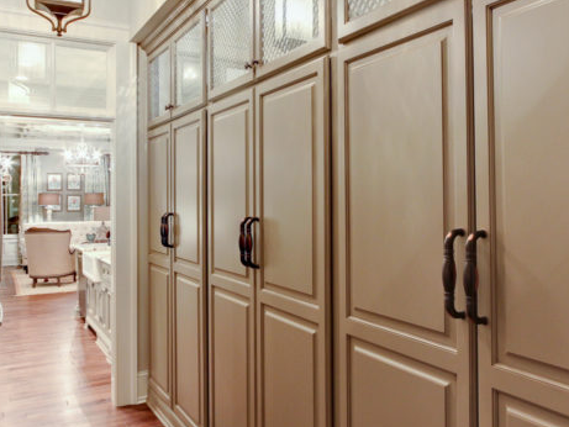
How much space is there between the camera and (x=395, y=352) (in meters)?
1.49

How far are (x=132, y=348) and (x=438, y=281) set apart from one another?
3134mm

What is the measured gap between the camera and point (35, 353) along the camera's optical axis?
17.4 ft

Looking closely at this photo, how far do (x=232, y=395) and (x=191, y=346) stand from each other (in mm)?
612

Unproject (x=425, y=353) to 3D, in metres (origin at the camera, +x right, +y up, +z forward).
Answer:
(0.37, -0.37, 1.37)

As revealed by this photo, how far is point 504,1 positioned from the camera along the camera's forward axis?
3.73ft

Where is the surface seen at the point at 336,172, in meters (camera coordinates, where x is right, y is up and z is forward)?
(0.17, 0.14, 1.75)

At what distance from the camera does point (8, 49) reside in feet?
12.4

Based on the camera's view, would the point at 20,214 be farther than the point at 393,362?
Yes

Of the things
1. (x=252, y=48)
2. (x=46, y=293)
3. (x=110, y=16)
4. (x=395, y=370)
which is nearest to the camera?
(x=395, y=370)

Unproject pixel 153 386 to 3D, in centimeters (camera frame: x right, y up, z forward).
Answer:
(-90, -122, 385)

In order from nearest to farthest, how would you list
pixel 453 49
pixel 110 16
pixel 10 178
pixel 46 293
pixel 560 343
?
pixel 560 343 < pixel 453 49 < pixel 110 16 < pixel 46 293 < pixel 10 178

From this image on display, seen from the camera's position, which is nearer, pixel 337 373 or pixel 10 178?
pixel 337 373

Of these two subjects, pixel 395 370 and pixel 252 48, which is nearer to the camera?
pixel 395 370

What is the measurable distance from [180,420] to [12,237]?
407 inches

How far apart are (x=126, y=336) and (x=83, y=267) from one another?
114 inches

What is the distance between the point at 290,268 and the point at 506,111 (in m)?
1.09

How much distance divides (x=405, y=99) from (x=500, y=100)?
1.06 feet

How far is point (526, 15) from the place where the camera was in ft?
3.55

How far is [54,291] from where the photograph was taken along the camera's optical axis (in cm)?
896

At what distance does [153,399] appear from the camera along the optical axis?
385 centimetres

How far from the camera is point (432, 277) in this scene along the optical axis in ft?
4.41

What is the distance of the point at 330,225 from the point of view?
5.88ft
